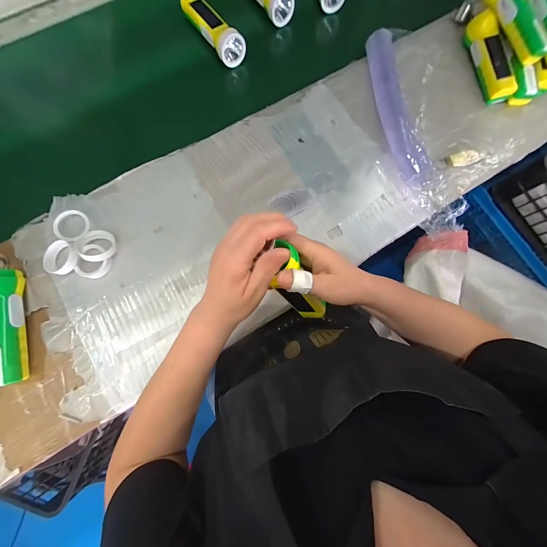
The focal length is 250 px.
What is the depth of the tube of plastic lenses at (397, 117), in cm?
44.5
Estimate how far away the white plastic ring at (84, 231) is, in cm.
39.1
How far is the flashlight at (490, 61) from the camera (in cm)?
46.7
